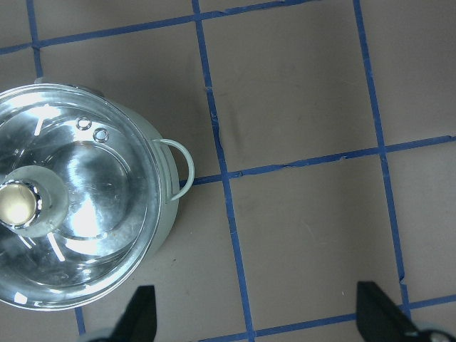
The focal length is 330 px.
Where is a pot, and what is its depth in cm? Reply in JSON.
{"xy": [90, 192], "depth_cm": 42.7}
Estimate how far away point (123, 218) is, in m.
0.43
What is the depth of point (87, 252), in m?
0.42
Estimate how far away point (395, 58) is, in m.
0.49
